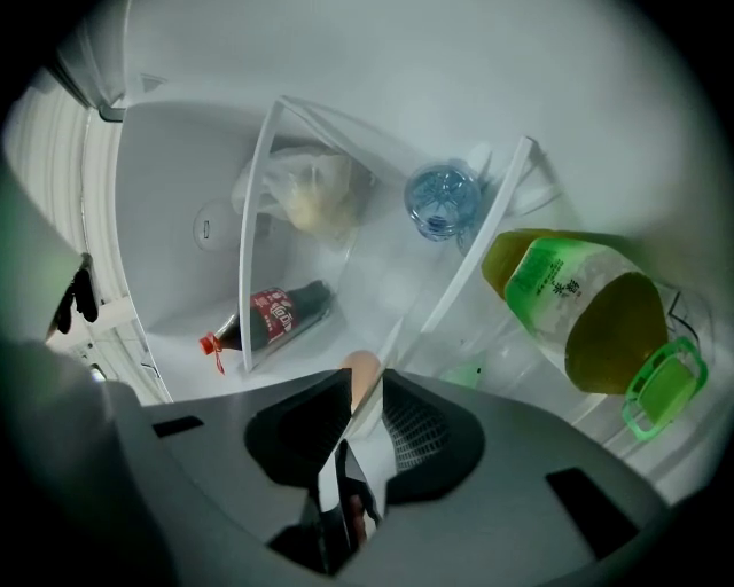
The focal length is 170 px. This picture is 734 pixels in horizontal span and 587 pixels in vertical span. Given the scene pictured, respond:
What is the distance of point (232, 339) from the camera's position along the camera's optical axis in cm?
25.2

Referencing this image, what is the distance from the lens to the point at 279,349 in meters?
0.346

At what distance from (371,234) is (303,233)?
19.4 cm

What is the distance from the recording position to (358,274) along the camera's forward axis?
0.438 m

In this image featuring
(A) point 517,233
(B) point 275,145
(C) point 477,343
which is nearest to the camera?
(A) point 517,233

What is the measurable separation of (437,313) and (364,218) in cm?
33.4

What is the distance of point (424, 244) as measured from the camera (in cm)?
35.1

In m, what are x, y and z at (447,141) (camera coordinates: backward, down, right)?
(-0.111, -0.123, 0.067)

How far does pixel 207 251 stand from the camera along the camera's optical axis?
28.3 centimetres

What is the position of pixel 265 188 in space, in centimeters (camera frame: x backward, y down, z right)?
(-25.1, -17.5, -17.7)

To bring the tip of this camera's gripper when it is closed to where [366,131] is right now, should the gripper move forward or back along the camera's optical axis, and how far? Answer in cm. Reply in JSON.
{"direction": "forward", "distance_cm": 4.1}

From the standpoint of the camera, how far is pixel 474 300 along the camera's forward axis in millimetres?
334

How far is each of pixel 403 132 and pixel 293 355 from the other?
414mm

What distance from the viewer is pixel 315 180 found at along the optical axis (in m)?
0.228

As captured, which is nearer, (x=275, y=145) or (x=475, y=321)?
(x=275, y=145)

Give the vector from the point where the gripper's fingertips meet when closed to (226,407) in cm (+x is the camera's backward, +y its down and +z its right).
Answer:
(6.3, -1.2, -4.2)

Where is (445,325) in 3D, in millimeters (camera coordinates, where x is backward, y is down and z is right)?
(-378, 83, 181)

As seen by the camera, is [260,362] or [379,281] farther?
[379,281]

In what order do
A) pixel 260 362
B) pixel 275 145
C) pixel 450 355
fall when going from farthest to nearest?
pixel 450 355, pixel 260 362, pixel 275 145

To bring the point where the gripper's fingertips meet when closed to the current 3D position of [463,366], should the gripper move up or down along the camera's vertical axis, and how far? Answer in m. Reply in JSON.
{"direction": "down", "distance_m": 0.097}

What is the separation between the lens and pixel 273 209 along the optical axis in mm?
288

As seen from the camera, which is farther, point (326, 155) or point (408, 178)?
point (408, 178)

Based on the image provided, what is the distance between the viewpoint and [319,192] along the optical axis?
0.242 meters

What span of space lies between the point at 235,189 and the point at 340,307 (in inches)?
14.92

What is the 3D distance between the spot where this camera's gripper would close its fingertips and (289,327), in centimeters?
29.0

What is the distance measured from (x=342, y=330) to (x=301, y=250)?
25.6 cm

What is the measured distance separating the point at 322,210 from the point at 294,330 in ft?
0.870
